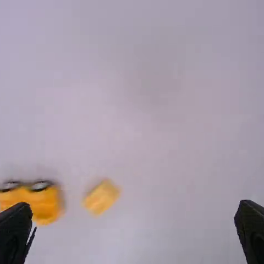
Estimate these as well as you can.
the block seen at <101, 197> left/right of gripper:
left
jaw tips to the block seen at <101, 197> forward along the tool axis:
16.8 cm
